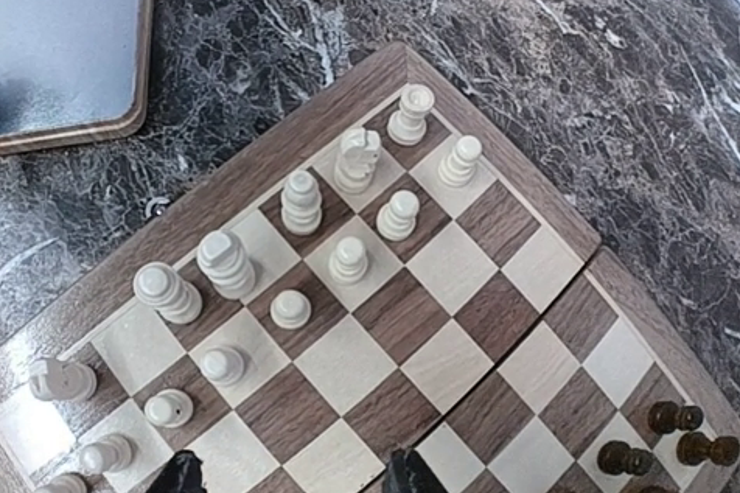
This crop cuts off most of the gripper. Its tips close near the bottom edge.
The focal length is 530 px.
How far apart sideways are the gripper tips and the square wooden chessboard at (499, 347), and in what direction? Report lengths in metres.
right 0.086 m
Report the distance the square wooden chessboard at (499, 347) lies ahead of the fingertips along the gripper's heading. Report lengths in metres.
around 0.100 m
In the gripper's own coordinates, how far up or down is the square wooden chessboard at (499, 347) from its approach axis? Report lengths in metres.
down 0.056 m
